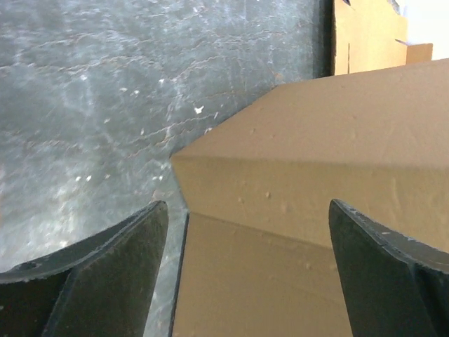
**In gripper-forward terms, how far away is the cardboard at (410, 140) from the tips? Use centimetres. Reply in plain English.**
Measured along the approach axis, the fingertips are short of the cardboard at (410, 140) by 3.7 centimetres.

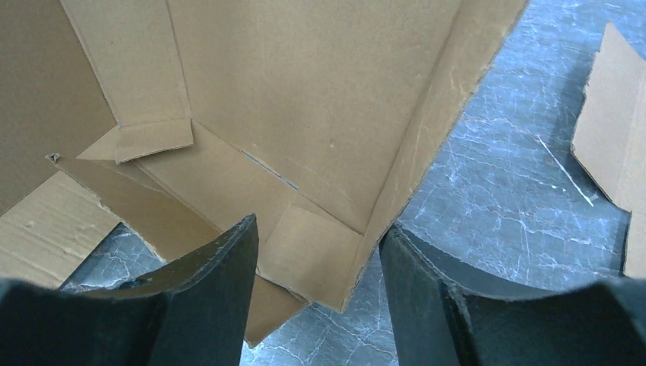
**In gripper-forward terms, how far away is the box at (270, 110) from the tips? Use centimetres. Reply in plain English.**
Measured along the approach axis, the fingertips are short of the box at (270, 110) by 8.6 centimetres.

